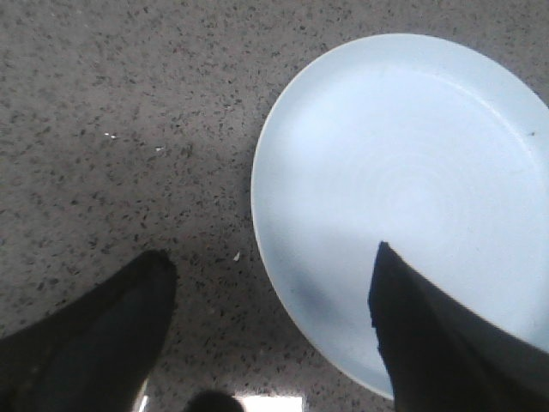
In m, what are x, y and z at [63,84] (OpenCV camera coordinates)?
(-0.104, -0.050, 0.209)

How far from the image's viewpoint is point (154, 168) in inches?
8.09

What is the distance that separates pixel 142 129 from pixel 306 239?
98 millimetres

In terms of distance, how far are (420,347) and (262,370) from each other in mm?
120

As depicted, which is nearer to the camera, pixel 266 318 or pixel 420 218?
pixel 266 318

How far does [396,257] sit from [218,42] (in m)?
0.17

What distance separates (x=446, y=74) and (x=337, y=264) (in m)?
0.13

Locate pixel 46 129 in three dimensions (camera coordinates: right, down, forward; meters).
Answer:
(-0.108, -0.027, 0.201)

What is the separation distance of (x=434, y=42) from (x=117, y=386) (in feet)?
0.75

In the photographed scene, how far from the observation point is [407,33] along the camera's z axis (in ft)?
0.85

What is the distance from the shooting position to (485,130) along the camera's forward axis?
0.25m

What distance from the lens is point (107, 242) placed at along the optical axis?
0.630ft

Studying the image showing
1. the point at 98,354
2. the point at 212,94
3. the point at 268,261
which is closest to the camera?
the point at 98,354

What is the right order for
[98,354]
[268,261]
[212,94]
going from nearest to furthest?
[98,354], [268,261], [212,94]

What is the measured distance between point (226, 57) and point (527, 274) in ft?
0.66

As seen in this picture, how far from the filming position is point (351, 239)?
8.45 inches

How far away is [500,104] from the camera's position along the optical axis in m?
0.25

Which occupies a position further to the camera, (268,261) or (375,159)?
(375,159)

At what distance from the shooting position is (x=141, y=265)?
102mm

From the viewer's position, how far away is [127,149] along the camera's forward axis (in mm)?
206

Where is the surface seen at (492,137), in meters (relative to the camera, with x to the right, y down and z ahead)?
(0.127, -0.029, 0.248)

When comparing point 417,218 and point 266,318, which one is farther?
point 417,218

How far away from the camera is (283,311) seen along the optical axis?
0.653 feet
